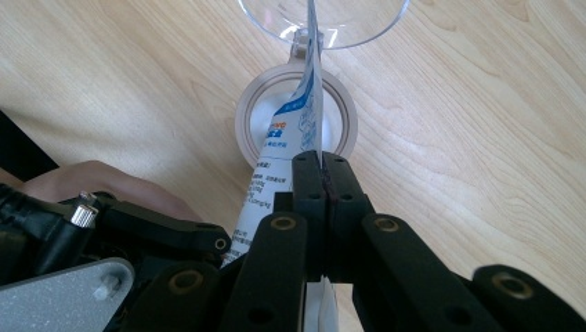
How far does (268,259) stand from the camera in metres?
0.062

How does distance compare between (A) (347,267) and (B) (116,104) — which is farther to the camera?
(B) (116,104)

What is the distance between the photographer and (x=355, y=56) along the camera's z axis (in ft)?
0.945

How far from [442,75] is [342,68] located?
101mm

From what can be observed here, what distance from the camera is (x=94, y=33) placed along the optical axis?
27.2 cm

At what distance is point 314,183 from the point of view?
0.090m

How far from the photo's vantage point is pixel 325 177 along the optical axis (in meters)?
0.096

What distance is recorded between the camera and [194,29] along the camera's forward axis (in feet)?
0.911

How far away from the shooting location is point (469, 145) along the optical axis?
0.974 feet

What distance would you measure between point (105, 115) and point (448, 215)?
339mm

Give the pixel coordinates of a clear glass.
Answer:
[346,21]

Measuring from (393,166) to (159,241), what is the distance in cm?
22.6

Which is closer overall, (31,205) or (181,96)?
(31,205)

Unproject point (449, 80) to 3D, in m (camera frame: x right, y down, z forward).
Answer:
(0.155, -0.084, 0.295)

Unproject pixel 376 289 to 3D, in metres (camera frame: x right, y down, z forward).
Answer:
(0.019, 0.028, 0.067)

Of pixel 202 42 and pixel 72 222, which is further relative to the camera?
pixel 202 42

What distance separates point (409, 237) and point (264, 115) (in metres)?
0.144

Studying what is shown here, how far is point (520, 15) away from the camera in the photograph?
0.980ft
